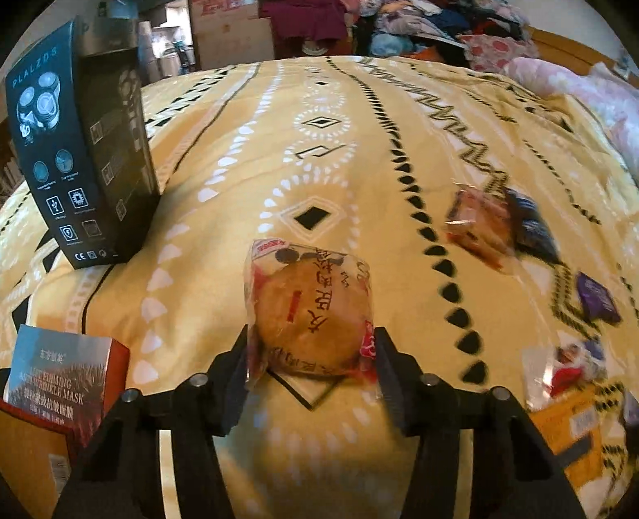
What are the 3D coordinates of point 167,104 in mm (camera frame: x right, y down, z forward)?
(-341, -356, 412)

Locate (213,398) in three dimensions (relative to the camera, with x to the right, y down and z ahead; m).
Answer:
(-0.033, 0.043, 0.065)

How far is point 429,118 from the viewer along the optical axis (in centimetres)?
33.2

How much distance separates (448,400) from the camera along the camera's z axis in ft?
0.200

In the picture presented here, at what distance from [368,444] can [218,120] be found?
397 mm

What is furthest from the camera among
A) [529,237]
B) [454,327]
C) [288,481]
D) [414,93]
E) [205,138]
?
[414,93]

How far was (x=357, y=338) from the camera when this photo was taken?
10.1 centimetres

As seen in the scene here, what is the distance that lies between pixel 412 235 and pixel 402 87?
494 millimetres

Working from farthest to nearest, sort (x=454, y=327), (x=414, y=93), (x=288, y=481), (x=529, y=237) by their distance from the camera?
1. (x=414, y=93)
2. (x=529, y=237)
3. (x=454, y=327)
4. (x=288, y=481)

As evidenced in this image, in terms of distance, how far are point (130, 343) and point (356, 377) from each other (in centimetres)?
12.6

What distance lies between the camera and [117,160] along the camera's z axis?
0.121 metres

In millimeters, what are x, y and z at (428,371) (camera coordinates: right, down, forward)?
(56, 57, 110)

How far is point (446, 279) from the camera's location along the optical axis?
0.147m

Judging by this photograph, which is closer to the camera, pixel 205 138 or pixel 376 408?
pixel 376 408

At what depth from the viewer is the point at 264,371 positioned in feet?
0.350

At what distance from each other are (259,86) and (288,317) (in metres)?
0.516

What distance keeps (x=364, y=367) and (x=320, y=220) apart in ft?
0.340

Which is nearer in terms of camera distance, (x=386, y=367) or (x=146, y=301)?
(x=386, y=367)

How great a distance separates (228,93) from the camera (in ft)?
1.337

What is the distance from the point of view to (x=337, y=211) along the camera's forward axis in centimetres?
17.8

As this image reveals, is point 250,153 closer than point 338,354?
No

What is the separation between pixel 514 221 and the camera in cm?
16.0

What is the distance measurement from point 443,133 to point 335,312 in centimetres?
33.2
